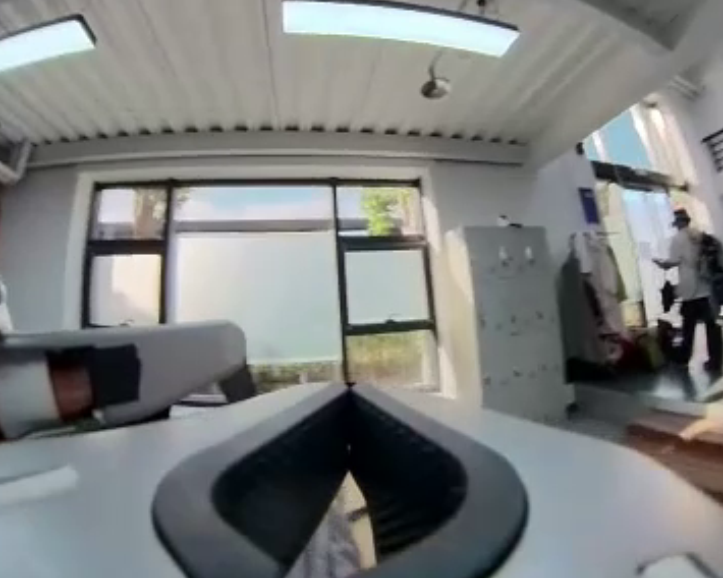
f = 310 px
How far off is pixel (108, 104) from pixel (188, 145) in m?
Roughly 0.75 m
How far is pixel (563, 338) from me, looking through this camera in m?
Roughly 2.76 m
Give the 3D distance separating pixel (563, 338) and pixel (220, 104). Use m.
Roughly 3.73 m
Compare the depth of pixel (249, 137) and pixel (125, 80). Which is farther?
Pixel (249, 137)
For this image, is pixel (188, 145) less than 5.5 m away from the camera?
Yes
